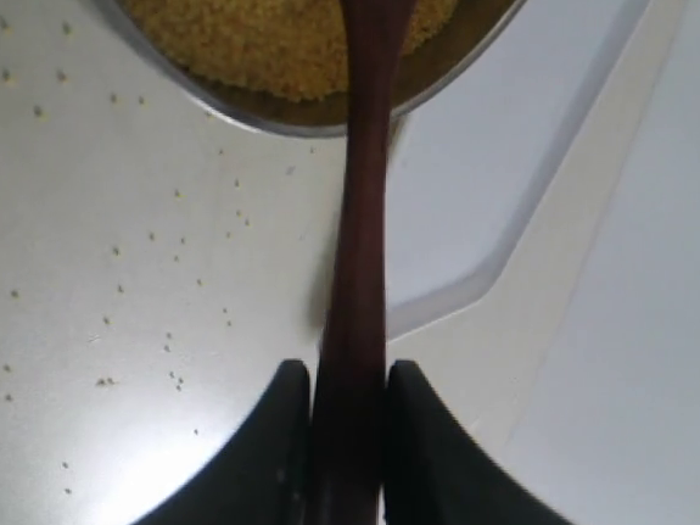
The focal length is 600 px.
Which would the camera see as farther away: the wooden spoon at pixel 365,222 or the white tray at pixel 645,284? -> white tray
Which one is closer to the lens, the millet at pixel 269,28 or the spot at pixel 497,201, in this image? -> millet at pixel 269,28
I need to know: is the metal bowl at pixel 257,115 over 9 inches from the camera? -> No
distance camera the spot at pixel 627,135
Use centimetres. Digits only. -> 50.3
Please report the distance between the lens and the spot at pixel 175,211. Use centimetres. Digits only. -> 20.2
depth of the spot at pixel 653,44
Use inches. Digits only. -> 16.8
